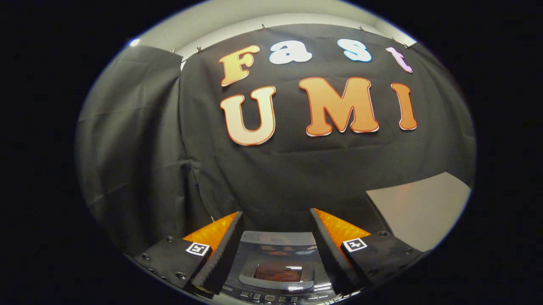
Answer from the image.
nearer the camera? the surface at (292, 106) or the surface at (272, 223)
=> surface at (292, 106)
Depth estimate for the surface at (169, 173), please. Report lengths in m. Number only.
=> 0.588
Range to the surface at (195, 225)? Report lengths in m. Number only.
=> 0.640
